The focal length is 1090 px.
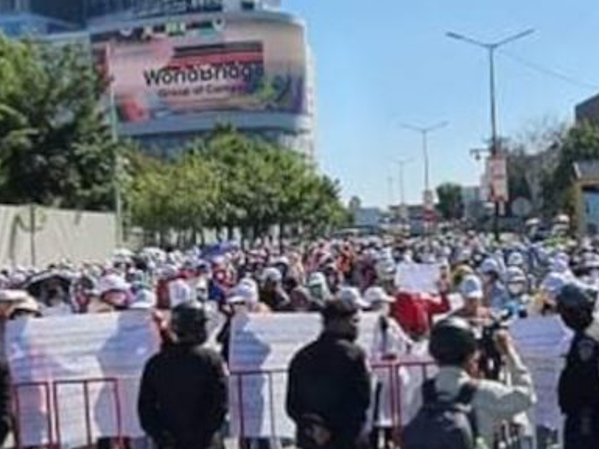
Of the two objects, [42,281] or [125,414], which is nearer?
[125,414]

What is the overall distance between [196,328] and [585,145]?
253 ft

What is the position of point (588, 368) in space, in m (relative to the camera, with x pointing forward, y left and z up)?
(6.50, -1.69, -0.85)

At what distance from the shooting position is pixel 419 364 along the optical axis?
9.02m

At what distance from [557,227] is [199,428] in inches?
2099

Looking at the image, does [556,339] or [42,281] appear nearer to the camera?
[556,339]

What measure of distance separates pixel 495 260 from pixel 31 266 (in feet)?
53.5

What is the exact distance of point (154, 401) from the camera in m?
6.23

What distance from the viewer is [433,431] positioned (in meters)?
4.82

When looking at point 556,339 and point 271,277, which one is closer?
point 556,339

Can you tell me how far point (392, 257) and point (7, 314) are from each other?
55.9ft

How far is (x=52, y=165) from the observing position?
43.8 metres

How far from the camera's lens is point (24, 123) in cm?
4070

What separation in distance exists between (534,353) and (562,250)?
17669mm

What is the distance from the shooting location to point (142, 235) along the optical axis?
6075cm

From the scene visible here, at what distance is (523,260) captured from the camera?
77.8 feet

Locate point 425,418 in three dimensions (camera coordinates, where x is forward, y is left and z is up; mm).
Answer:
(4867, -556, -866)

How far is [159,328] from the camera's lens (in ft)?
30.6

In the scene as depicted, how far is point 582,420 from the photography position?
6.56 meters

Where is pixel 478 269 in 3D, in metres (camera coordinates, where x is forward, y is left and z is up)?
(17.97, -2.89, -0.75)

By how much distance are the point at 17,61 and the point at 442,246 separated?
17.9 m
